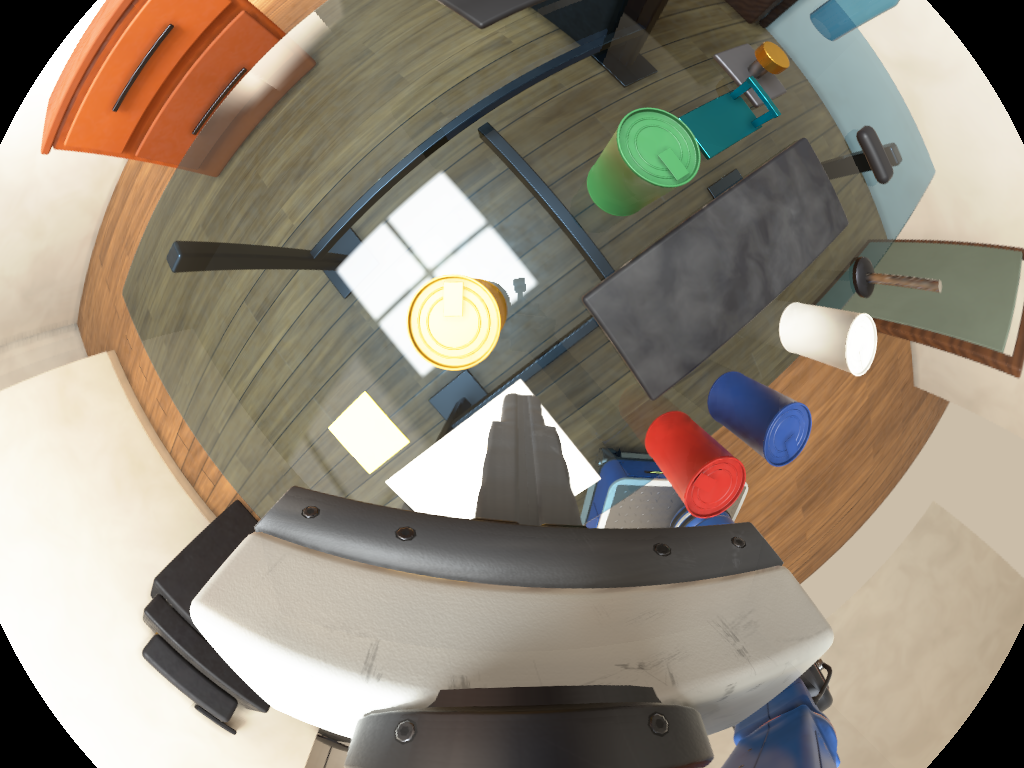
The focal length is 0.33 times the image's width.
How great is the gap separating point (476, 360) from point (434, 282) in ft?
0.206

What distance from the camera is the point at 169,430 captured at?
126.2cm

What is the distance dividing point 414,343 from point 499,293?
4.39 inches

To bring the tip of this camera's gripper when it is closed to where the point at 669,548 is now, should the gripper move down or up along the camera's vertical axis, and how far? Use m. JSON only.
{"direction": "down", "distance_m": 0.021}

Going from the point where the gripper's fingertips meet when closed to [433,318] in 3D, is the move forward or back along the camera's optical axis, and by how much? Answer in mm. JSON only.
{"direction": "forward", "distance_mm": 25}

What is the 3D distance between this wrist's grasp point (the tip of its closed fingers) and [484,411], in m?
0.169

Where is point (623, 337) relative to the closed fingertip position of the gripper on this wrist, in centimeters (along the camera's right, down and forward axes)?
(10.9, -6.5, 12.6)

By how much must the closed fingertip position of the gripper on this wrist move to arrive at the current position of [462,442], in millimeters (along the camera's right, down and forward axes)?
(-62, 49, 176)

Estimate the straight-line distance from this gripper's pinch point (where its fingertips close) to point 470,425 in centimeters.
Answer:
18.0

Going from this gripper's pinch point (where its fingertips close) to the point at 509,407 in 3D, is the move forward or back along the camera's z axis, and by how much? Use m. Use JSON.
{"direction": "back", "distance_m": 0.027}

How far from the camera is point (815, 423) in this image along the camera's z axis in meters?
1.157

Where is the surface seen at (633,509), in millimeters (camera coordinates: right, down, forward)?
(376, 388, 960)

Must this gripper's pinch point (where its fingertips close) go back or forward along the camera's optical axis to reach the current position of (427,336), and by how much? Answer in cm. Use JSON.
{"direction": "forward", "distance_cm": 2.9}

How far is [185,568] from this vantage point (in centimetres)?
84.1

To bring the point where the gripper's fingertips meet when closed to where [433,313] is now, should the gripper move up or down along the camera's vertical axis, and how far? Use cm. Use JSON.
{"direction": "up", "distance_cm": 6.7}

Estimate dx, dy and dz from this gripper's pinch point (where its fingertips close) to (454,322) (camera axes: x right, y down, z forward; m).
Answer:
(-0.045, -0.061, 0.026)

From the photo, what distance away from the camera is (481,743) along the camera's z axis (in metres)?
0.023

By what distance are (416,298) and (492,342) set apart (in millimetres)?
63

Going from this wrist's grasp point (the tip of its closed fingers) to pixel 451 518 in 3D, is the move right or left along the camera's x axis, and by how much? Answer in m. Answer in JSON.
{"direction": "left", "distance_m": 0.019}

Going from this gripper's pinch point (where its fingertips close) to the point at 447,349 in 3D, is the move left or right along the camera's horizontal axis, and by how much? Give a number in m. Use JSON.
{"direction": "left", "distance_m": 0.051}
